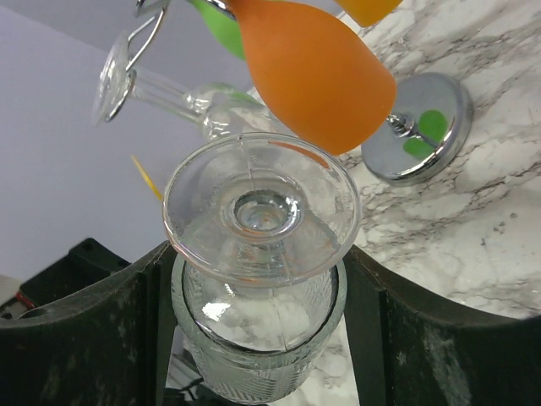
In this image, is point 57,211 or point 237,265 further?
point 57,211

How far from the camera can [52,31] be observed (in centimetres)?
81.5

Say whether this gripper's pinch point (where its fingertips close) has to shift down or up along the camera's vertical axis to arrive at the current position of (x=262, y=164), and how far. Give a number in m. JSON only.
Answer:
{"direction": "up", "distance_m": 0.033}

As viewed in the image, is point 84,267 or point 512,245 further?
point 512,245

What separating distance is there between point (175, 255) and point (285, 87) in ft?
0.428

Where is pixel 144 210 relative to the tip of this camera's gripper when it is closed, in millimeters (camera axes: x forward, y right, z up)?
(732, -338, 7)

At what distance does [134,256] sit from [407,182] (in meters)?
0.705

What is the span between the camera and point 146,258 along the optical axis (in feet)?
0.394

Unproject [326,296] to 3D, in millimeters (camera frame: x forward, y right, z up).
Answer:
(114, 18, -31)

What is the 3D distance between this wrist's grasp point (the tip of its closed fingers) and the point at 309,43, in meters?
0.128

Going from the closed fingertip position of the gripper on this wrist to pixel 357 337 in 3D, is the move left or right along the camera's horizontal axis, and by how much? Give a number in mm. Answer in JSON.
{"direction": "right", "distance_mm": 36}

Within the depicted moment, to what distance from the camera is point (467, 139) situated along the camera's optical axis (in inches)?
14.29

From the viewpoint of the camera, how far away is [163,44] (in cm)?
82.5

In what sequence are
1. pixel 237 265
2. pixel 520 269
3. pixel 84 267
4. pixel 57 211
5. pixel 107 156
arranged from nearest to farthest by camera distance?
pixel 237 265 < pixel 84 267 < pixel 520 269 < pixel 57 211 < pixel 107 156

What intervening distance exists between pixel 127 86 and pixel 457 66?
0.377 m

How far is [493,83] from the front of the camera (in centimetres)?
35.6

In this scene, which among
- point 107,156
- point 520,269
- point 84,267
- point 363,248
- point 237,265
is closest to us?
point 237,265

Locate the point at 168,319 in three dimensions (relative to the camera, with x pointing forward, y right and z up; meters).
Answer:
(0.125, -0.040, -0.043)

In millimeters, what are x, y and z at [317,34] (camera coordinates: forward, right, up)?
(196, 26, 102)

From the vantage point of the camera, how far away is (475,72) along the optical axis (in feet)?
1.237

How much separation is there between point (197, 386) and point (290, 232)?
70.4cm

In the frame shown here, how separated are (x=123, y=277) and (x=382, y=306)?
3.01 inches

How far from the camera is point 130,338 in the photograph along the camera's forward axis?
0.306 feet

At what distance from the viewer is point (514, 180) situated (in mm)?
313

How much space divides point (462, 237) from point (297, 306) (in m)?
0.296

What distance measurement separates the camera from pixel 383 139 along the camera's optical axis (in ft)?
1.444
